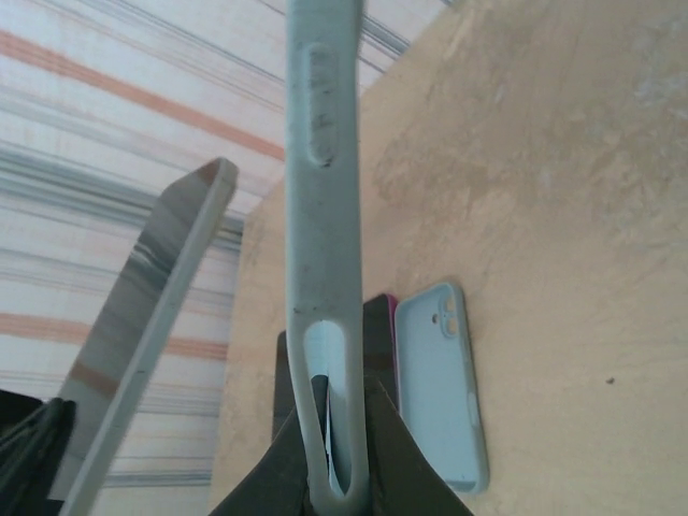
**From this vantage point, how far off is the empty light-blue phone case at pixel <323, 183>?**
Approx. 6.6 centimeters

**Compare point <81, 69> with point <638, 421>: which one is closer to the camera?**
Point <638, 421>

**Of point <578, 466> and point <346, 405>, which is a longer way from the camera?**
Point <578, 466>

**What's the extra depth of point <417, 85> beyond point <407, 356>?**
Approx. 9.5 centimeters

